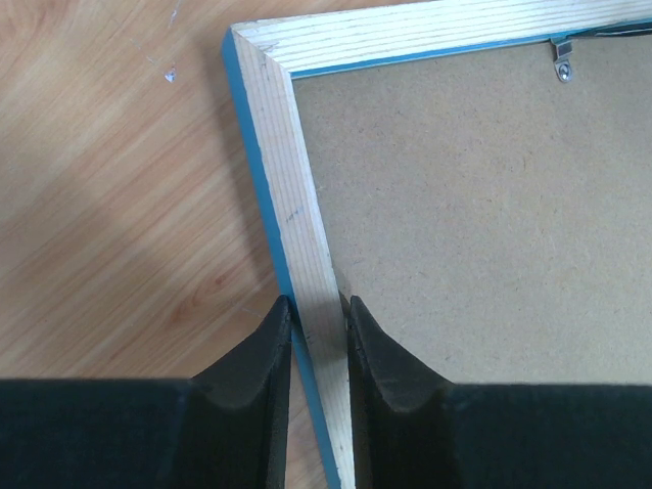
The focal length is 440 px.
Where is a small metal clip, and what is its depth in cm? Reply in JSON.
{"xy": [562, 48], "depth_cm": 16.9}
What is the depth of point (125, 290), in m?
0.14
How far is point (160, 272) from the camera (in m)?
0.14
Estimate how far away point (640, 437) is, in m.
0.03
